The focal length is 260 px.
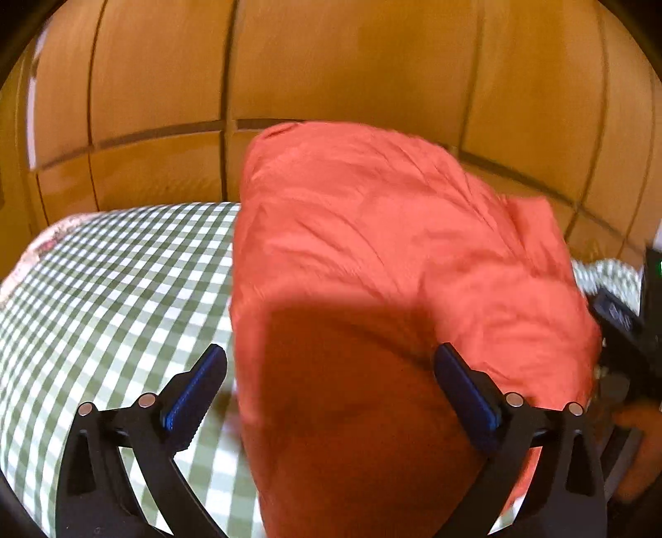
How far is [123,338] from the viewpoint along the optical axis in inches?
7.37

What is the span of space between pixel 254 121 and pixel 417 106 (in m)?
0.28

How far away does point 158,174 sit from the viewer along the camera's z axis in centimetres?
41.2

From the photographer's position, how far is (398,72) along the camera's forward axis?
30.1cm

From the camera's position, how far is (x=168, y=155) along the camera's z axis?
15.28 inches

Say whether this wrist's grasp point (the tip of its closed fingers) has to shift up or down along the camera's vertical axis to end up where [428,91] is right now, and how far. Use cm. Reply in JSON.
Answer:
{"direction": "up", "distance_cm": 34.6}

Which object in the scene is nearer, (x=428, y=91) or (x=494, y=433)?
(x=494, y=433)

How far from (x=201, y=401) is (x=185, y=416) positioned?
0.01 meters

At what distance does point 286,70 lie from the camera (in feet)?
0.99

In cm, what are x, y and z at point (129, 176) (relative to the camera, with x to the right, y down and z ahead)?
(-45.7, -22.8, 40.2)

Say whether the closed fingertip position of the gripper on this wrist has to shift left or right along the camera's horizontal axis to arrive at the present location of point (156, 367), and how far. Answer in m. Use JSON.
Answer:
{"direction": "left", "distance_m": 0.153}

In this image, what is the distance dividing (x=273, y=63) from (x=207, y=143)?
0.623 feet

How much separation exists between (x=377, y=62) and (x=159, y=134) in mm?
420

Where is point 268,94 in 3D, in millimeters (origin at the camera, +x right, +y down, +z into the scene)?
(-105, -301, 330)

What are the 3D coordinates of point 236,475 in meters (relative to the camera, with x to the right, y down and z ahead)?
(-0.060, 0.125, 0.115)

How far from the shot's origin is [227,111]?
1.124ft

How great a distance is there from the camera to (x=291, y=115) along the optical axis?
358 mm

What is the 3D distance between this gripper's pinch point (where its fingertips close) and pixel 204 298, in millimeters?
179

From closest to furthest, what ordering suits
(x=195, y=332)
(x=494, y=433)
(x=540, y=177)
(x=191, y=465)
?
(x=494, y=433) < (x=191, y=465) < (x=195, y=332) < (x=540, y=177)

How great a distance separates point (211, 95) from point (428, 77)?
369mm

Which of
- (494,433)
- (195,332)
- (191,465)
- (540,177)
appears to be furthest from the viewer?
(540,177)

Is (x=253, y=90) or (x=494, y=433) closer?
(x=494, y=433)

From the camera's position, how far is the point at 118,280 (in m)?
0.25

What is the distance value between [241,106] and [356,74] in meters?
0.20

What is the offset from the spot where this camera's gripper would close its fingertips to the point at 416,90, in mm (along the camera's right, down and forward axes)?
(141, -345, 189)

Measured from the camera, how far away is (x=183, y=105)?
1.054ft

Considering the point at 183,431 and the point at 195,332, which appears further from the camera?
the point at 195,332
